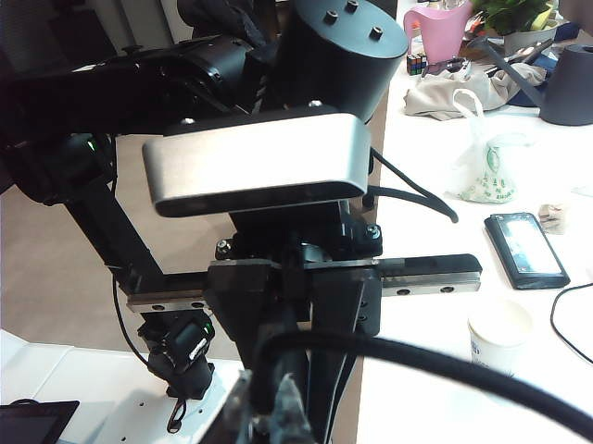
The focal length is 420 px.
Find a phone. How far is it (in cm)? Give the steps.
Position in the image: (532, 264)
Opposite edges: (502, 263), (547, 240)
Apparent size = √((547 − 502)² + (263 − 240)²) = 51 px
Actual size ≈ 8.9 cm
Depth = focal length × actual size ÷ apparent size = 420 × 8.9 ÷ 51 = 73.3 cm
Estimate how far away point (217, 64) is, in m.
0.255
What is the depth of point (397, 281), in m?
0.201
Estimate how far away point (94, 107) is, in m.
0.319
